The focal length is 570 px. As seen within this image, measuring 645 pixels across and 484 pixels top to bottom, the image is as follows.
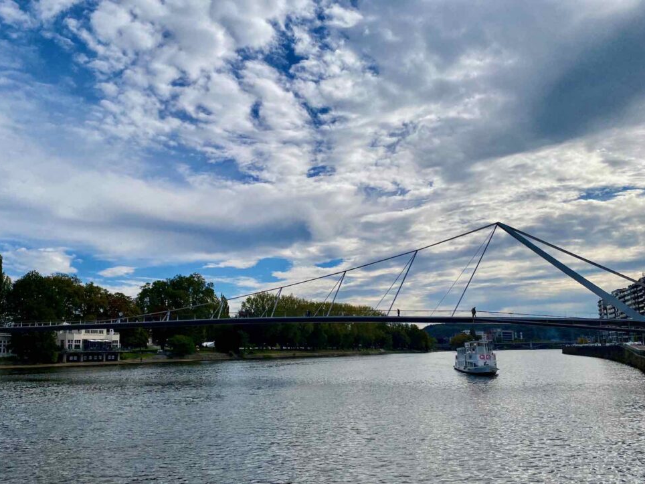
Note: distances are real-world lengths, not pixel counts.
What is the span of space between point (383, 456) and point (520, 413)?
17405 mm

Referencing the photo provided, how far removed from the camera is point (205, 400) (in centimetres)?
4891

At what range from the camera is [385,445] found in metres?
29.2

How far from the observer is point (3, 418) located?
127 feet

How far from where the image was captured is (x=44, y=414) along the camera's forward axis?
40.4 m

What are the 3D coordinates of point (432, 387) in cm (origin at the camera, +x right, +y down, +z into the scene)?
(1180, 1560, 6138)

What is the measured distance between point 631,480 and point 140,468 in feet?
66.2

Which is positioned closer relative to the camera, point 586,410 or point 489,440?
point 489,440

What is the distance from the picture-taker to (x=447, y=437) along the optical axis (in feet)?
103

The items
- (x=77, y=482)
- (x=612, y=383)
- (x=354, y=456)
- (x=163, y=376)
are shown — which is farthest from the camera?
(x=163, y=376)

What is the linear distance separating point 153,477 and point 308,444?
891cm

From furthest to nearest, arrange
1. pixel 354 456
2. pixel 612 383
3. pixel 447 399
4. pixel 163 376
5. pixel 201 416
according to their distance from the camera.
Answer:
pixel 163 376, pixel 612 383, pixel 447 399, pixel 201 416, pixel 354 456

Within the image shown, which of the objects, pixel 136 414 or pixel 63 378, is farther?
pixel 63 378

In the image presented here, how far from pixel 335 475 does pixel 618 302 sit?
164 feet

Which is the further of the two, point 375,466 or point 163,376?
point 163,376

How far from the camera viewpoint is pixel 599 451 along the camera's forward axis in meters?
27.5

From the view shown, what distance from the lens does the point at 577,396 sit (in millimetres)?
50433

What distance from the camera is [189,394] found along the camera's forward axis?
53737 mm

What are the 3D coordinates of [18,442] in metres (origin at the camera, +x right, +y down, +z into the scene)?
(-16.16, 10.67, 30.21)

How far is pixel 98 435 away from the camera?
32.4 m

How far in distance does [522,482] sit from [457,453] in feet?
18.0

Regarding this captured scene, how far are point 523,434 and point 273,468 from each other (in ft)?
49.9

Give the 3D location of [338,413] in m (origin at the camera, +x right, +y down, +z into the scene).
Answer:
(1.16, 12.13, 40.41)
